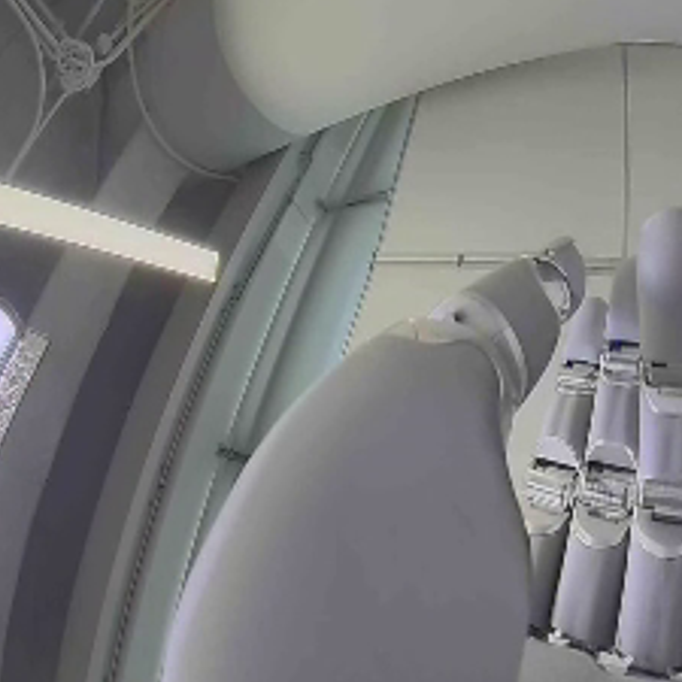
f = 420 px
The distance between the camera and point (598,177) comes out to 1.07m.
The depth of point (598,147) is 1.11m.
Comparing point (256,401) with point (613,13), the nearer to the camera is point (613,13).
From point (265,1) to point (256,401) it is 1.38m.
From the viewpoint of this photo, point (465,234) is 1.28m away.
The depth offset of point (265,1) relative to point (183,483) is -0.33m.
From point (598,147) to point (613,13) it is 0.38m.
